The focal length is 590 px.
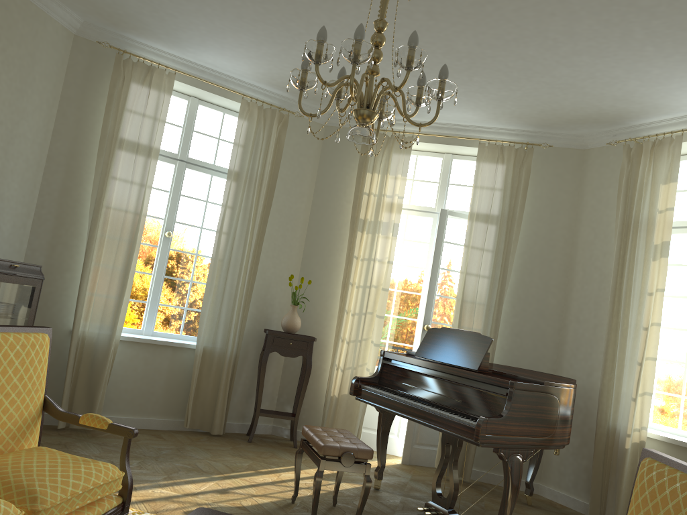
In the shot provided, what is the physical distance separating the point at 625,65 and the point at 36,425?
455 cm

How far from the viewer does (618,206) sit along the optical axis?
549cm

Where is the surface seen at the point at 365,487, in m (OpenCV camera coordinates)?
(0.15, 1.50, 3.89)

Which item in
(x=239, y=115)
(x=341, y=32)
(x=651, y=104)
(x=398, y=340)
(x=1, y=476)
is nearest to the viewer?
(x=1, y=476)

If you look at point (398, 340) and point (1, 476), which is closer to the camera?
point (1, 476)

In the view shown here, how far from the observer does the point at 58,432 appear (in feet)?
16.8

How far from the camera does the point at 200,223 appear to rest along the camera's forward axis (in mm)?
6352

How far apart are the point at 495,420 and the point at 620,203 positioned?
2792 mm

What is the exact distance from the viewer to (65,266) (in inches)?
211

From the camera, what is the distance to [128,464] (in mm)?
2802

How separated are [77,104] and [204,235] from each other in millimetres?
1775

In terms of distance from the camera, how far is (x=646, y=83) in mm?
4719

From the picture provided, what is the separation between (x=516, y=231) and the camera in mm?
6004

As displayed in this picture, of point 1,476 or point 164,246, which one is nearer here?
point 1,476

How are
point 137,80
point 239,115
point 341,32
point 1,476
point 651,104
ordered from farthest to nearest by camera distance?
point 239,115 → point 137,80 → point 651,104 → point 341,32 → point 1,476

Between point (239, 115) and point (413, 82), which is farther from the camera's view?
point (239, 115)

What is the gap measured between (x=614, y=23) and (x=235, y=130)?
397cm

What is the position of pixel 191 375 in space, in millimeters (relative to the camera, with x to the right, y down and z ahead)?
(-1529, 1185, 5988)

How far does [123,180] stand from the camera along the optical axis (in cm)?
547

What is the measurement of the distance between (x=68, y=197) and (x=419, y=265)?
11.9 ft

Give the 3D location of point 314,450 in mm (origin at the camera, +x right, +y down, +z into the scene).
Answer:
(-195, 1321, 4076)

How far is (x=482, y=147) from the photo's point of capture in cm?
619

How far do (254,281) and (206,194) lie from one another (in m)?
1.11
